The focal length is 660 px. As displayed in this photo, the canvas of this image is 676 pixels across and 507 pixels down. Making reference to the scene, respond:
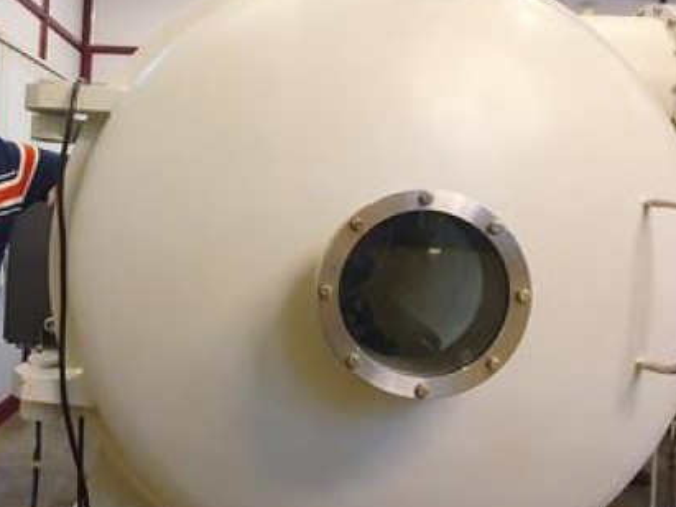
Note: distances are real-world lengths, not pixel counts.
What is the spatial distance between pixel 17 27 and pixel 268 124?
10.1ft

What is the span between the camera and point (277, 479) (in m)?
0.67

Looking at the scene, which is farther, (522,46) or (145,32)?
(145,32)

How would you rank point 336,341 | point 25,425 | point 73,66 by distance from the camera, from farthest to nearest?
point 73,66
point 25,425
point 336,341

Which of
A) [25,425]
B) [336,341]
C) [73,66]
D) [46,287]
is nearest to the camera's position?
[336,341]

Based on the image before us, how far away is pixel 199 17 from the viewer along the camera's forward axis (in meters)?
0.76

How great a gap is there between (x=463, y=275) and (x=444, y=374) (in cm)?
11

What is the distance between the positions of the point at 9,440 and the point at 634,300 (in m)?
3.00

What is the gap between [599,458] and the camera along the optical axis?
2.35ft

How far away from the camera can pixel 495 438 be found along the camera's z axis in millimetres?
674

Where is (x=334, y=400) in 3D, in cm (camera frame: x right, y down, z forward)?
(0, 15, 65)

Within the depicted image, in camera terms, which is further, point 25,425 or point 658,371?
point 25,425

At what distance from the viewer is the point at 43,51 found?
11.5 feet

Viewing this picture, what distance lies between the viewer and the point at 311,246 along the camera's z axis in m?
0.64

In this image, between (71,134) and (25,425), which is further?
(25,425)

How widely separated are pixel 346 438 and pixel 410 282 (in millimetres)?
169

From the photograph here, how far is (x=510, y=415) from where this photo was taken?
0.67m

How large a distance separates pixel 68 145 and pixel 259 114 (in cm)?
25

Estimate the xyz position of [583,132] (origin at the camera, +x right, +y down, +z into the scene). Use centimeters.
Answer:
(26, -13, 70)

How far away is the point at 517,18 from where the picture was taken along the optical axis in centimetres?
74

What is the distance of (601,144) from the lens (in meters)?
0.71

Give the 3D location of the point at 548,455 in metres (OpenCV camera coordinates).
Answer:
(0.22, 0.21, 0.69)

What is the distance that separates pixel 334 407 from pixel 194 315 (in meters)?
0.17
